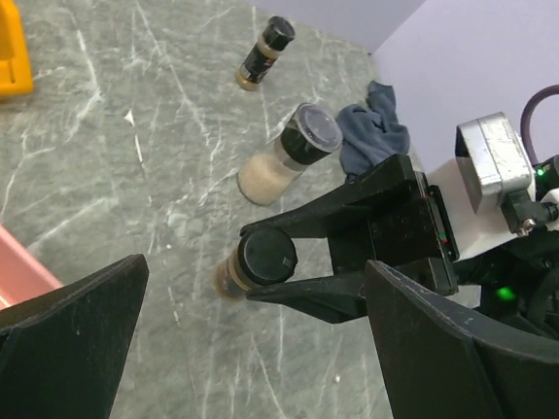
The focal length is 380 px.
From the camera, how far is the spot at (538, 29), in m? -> 0.675 meters
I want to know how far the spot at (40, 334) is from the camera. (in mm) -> 80 millimeters
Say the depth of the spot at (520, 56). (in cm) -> 69.6 centimeters
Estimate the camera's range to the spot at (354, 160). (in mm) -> 626 millimeters
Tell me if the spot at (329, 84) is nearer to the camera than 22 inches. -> no
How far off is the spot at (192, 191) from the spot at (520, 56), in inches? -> 25.4 inches
